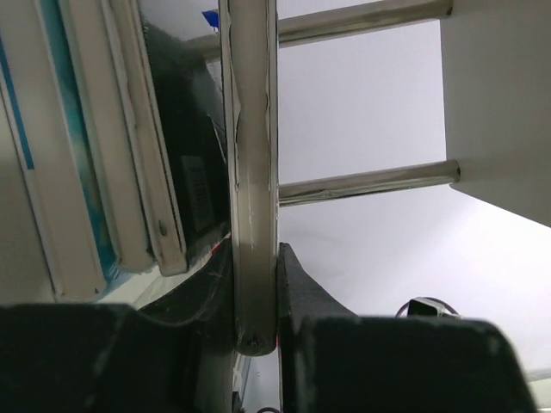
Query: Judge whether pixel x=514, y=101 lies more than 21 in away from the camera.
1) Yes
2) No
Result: 2) No
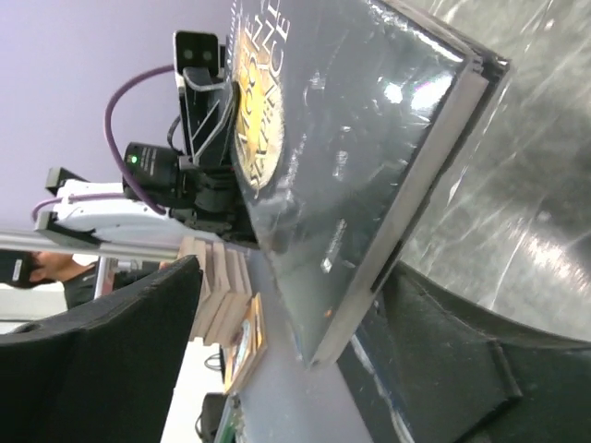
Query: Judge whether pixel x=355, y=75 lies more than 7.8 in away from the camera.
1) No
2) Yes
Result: 1) No
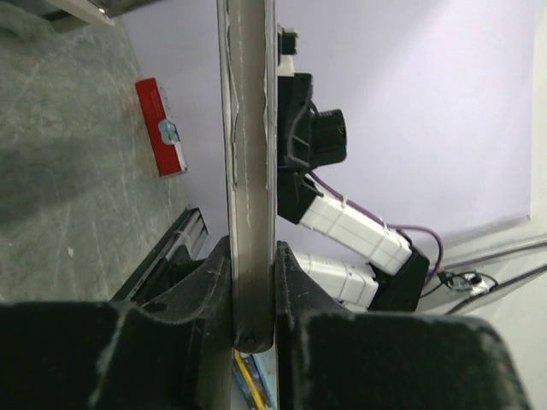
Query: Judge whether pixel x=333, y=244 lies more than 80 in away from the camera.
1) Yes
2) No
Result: 2) No
